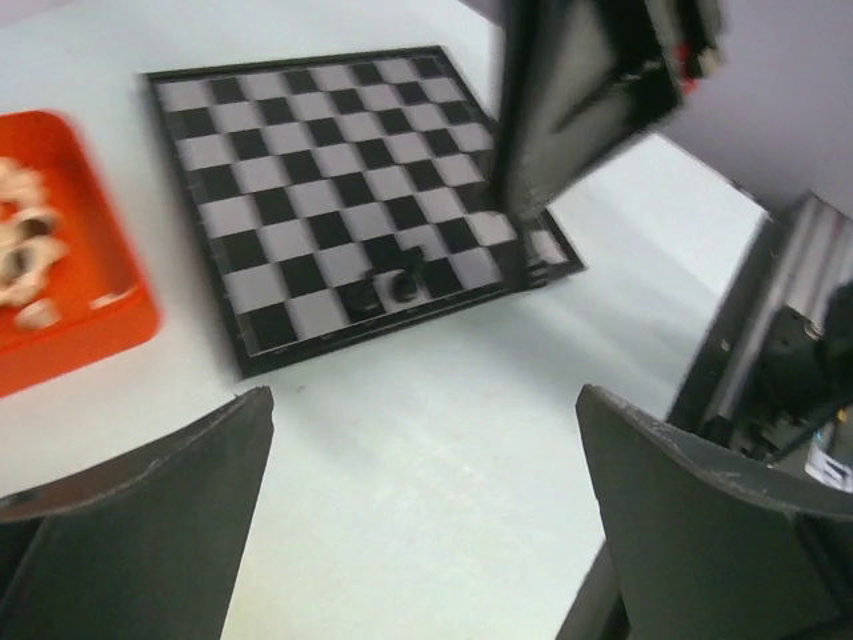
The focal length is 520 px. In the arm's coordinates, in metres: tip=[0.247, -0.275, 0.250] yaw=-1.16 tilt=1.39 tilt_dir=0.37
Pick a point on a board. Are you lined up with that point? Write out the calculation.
Board: at (317, 167)
Going straight down, the gripper lands at: (353, 515)
Error right in the picture ≈ -0.053 m
Error up in the picture ≈ 0.289 m
Picture right, in the arm's axes = (cos(yaw), sin(yaw)) = (cos(-1.16), sin(-1.16)) = (0.399, -0.917)
Picture up, in the arm's axes = (-sin(yaw), cos(yaw)) = (0.917, 0.399)
Move = error right × picture right + error up × picture up = -0.053 × (0.399, -0.917) + 0.289 × (0.917, 0.399) = (0.244, 0.164) m
New position = tip + move = (0.247, -0.275) + (0.244, 0.164) = (0.491, -0.111) m
Distance to move = √(0.244² + 0.164²) = 0.294 m
Lined up (within 0.02 m)? 0.294 ≥ 0.02, so no
